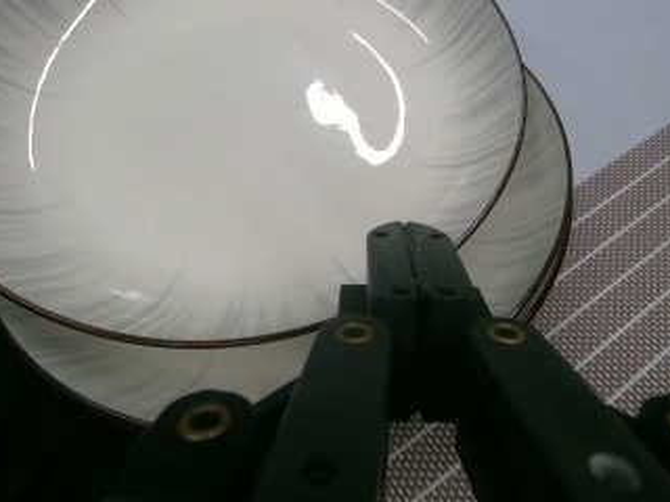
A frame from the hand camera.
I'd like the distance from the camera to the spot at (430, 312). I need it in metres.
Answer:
0.077 m
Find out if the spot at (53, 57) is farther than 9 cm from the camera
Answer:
Yes
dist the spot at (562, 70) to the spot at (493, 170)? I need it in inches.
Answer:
4.0 in
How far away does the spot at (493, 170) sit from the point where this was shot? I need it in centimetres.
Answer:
15.1 cm
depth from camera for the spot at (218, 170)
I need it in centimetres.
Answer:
18.5 cm
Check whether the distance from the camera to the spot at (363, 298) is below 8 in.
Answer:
Yes
